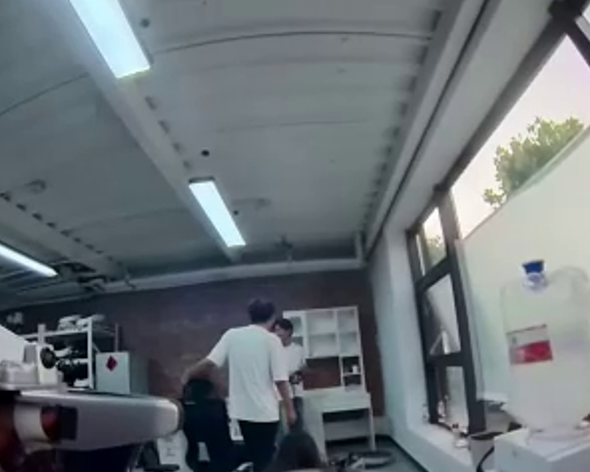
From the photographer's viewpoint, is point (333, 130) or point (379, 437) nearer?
point (333, 130)

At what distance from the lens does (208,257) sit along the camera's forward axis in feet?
14.43

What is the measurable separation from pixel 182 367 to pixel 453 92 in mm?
4259

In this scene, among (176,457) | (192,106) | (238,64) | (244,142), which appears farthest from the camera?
(176,457)

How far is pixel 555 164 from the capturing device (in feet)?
4.03

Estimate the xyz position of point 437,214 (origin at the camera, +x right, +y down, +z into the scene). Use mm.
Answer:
(1356, -260, 2760)

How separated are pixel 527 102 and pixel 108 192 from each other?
3.48 metres

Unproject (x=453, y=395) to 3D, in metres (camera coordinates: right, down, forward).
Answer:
(1.492, 1.460, 2.307)

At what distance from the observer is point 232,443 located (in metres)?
2.01

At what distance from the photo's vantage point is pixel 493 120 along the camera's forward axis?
1.75m

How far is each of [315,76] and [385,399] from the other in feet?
11.99

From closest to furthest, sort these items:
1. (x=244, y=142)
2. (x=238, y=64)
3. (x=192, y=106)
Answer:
(x=238, y=64), (x=192, y=106), (x=244, y=142)

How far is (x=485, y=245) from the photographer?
1902mm

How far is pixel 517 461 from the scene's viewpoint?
0.54 meters

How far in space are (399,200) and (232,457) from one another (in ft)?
9.05

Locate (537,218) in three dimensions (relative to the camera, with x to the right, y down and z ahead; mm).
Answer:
(1297, -172, 1364)

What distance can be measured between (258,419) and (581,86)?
2.59 metres

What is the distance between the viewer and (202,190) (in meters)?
2.43

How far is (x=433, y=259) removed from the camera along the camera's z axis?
2908mm

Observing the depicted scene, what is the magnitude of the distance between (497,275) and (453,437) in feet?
4.69

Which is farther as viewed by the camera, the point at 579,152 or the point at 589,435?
the point at 579,152

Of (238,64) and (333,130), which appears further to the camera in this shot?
(333,130)

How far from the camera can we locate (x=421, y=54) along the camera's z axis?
5.875 feet
